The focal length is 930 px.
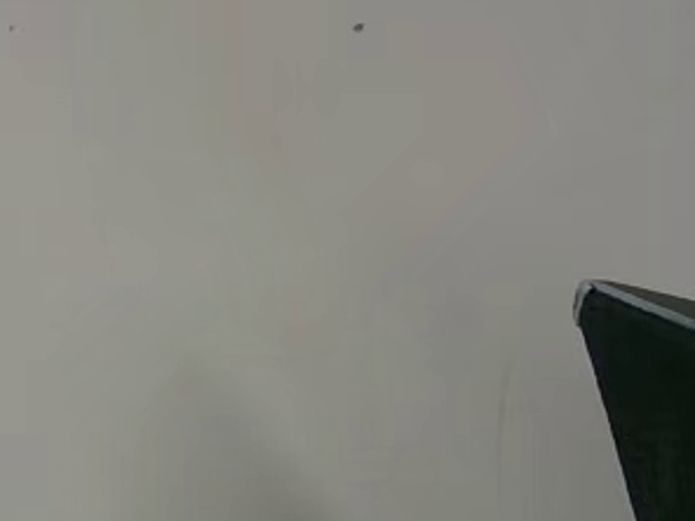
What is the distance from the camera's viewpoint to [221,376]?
7.42 inches

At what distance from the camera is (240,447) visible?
0.178 metres

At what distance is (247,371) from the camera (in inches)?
7.40

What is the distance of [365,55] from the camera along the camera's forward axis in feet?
0.799

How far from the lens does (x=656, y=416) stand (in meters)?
0.091

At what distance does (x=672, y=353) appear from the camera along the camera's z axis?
87 millimetres
